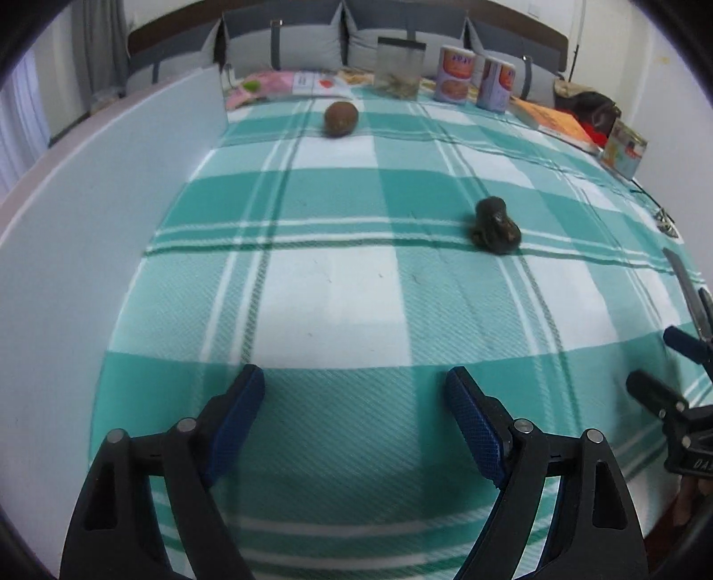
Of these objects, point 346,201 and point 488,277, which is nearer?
point 488,277

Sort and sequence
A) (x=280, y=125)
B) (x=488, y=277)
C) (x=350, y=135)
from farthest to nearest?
(x=280, y=125) → (x=350, y=135) → (x=488, y=277)

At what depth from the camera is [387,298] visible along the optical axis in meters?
0.145

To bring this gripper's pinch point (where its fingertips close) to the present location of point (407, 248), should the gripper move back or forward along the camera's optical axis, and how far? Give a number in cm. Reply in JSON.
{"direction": "forward", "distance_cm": 3.6}

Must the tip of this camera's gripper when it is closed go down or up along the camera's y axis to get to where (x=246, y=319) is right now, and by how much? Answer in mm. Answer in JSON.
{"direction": "up", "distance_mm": 22}

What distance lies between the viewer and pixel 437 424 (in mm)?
107

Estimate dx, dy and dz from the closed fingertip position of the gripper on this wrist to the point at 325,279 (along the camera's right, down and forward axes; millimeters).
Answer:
(-15, -43, 22)

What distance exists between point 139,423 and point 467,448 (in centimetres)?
15.9

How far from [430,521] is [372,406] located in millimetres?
59

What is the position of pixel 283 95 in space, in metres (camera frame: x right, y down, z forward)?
(-0.115, -0.331, 0.359)

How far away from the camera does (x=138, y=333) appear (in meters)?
0.127

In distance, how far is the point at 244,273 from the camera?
0.154m

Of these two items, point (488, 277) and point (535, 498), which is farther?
point (488, 277)

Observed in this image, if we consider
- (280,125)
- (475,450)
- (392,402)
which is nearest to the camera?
(475,450)

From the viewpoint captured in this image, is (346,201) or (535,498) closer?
(535,498)

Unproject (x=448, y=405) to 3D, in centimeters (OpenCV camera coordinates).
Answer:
(4.3, 4.9, 11.1)

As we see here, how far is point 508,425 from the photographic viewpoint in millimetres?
71

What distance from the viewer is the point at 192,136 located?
215 mm

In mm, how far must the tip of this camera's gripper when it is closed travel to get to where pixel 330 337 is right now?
18

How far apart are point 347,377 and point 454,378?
47 millimetres

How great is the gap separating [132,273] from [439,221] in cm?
22.5

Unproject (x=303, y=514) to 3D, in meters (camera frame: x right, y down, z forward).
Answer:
(-0.020, 0.088, 0.084)

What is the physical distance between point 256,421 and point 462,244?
16.0 centimetres

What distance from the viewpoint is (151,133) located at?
0.146m

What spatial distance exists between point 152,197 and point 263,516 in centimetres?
22.7

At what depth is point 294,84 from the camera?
0.346 m

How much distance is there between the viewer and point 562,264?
0.167 metres
